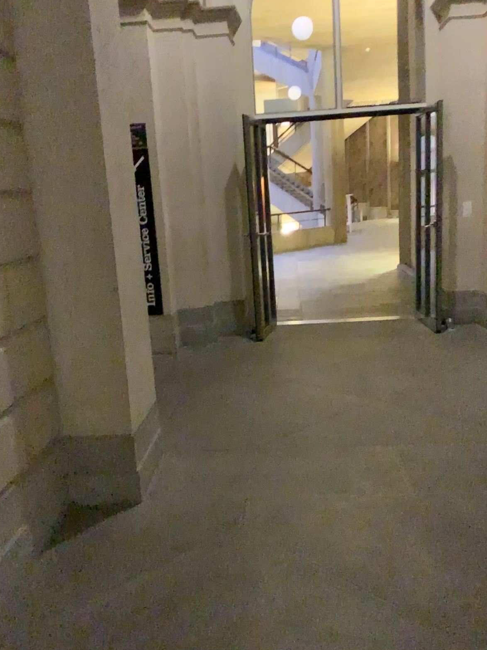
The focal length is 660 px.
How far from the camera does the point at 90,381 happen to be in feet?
10.3

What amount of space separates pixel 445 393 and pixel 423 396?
0.15 m

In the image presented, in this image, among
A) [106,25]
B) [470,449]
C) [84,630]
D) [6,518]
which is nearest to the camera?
[84,630]

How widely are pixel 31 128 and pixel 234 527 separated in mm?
1962

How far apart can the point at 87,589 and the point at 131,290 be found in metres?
1.38

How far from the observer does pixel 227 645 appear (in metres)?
2.14

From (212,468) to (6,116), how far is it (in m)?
2.01

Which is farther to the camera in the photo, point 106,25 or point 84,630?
point 106,25

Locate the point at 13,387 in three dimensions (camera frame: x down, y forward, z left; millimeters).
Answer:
(247, 2633, 912)

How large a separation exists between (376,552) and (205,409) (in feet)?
6.88

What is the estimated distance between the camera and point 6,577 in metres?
2.58

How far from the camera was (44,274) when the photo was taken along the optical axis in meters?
2.99

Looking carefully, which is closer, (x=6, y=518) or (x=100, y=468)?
(x=6, y=518)

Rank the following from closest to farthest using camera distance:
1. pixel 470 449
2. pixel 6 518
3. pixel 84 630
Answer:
pixel 84 630, pixel 6 518, pixel 470 449

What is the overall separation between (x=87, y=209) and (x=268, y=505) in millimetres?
1594

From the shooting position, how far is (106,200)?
9.99 feet

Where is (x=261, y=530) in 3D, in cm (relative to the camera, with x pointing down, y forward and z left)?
(89, 286, -8)

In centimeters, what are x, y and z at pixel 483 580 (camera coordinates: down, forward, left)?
(92, 238, -87)

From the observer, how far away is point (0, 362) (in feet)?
8.33

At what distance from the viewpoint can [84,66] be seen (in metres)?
2.85

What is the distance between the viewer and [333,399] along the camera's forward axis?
454cm

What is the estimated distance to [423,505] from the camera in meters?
2.97
